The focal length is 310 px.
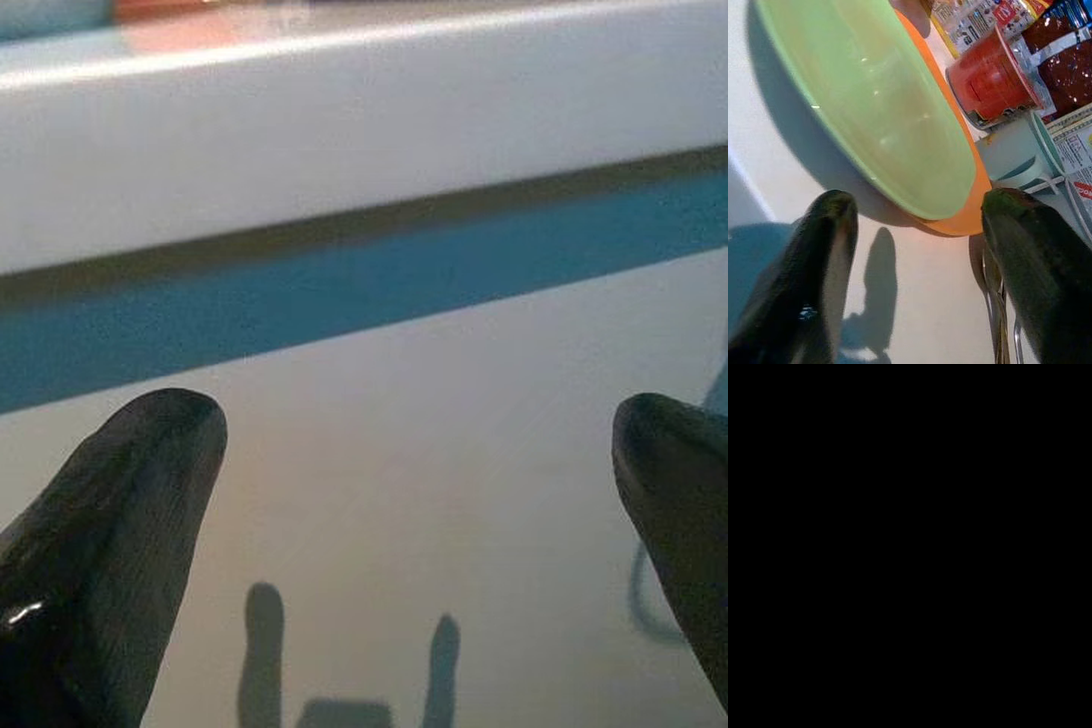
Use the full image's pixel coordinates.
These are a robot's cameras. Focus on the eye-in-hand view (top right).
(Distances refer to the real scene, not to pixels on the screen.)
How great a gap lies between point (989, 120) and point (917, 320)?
309 millimetres

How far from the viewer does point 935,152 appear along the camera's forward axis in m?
0.263

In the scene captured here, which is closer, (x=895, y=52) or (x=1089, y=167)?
(x=895, y=52)

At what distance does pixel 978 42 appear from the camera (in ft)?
1.298

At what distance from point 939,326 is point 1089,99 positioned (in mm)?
398

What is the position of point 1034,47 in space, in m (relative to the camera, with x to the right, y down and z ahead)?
(0.181, -0.196, 0.452)

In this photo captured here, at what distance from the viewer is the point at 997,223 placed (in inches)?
3.61

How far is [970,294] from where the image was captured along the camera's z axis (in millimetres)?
231

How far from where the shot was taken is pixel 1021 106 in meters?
0.394

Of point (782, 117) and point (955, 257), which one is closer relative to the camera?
point (782, 117)

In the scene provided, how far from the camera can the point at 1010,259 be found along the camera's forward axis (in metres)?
0.083

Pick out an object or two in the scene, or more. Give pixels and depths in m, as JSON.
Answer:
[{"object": "green plate", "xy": [873, 99], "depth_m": 0.220}]

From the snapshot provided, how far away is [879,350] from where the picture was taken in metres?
0.144

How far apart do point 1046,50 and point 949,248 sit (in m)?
0.355

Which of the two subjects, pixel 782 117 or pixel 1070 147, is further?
pixel 1070 147

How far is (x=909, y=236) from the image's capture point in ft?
0.652

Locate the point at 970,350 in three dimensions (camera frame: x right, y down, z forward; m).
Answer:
(0.040, 0.110, 0.203)

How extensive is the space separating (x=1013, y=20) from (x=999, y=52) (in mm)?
115
